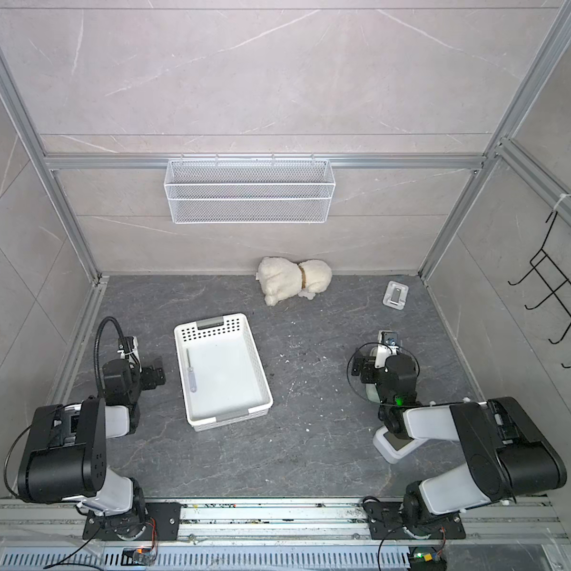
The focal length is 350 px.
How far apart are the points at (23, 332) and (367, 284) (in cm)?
105.1
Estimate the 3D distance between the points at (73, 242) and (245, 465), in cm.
85.7
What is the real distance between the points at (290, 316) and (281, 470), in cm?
46.9
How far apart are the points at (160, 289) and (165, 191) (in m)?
0.408
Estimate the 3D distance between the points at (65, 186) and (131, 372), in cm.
61.4
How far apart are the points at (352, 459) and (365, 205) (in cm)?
72.1
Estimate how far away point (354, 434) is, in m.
0.877
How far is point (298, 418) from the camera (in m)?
0.902
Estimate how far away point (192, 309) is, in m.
1.144
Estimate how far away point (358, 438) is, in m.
0.872
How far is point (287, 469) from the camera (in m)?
0.823
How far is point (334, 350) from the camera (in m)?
1.037
